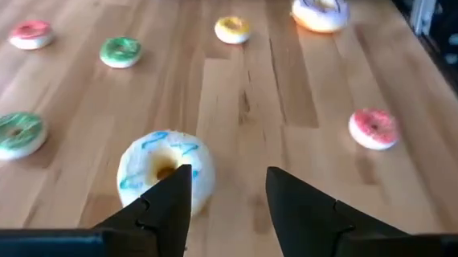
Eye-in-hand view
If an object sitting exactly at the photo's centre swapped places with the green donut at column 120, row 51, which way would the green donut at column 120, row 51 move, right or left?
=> right
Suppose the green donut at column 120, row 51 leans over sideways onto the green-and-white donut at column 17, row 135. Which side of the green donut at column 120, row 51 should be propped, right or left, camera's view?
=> left
